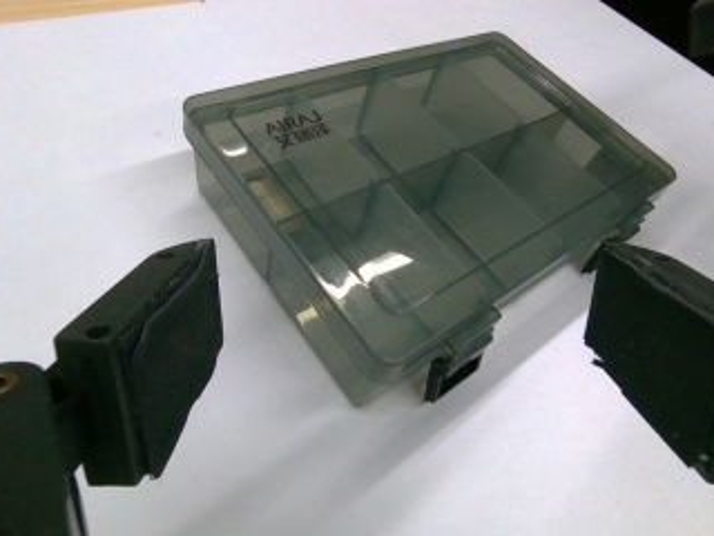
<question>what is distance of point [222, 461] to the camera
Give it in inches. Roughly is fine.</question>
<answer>About 6 inches.</answer>
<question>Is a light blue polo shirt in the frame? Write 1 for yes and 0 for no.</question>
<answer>0</answer>
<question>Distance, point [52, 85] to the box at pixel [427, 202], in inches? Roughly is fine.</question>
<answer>About 8 inches.</answer>
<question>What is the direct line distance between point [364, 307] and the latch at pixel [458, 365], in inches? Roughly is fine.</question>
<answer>About 2 inches.</answer>
